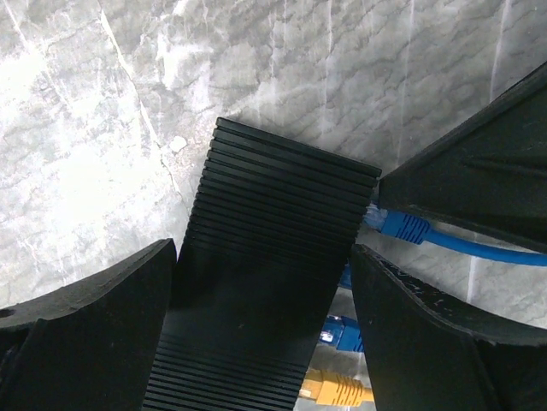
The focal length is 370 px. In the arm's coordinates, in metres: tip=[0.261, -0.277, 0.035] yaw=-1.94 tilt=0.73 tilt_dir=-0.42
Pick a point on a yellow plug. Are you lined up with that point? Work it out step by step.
Yellow plug: at (330, 389)
Where the gripper would land, going straight down: (262, 251)
Gap right in the picture ≈ 0.032 m
Gap up in the picture ≈ -0.069 m
Picture right, in the arm's axes = (cos(yaw), sin(yaw)) = (cos(-1.94), sin(-1.94)) = (-0.361, -0.933)
Picture up, in the arm's axes = (-sin(yaw), cos(yaw)) = (0.933, -0.361)
Move = gap right × picture right + gap up × picture up = 0.032 × (-0.361, -0.933) + (-0.069) × (0.933, -0.361) = (-0.076, -0.005) m
Goal = tip + move = (0.261, -0.277) + (-0.076, -0.005) = (0.185, -0.282) m
Length of the move = √((-0.076)² + (-0.005)²) = 0.076 m
Lined up (within 0.02 m)? 0.076 ≥ 0.02, so no
